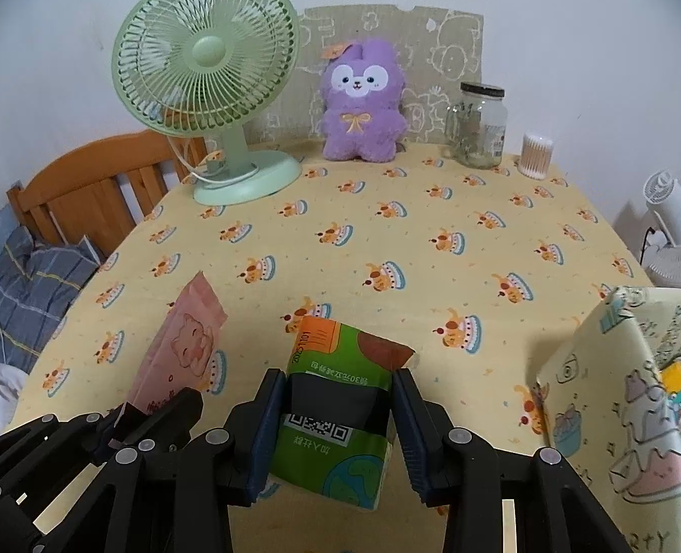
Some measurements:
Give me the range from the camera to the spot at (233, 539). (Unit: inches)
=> 4.5 in.
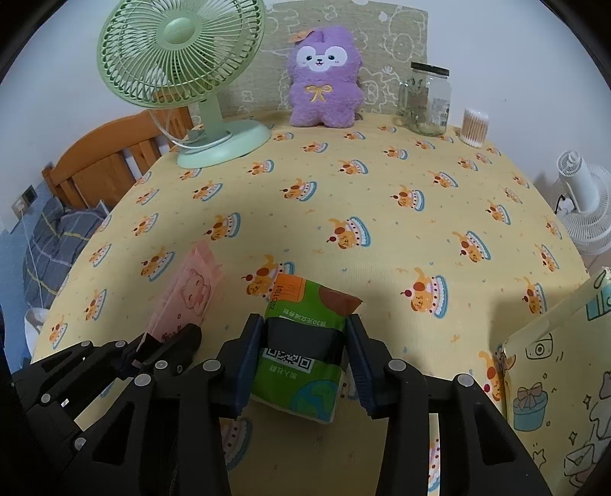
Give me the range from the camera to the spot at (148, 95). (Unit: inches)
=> 7.3 in.
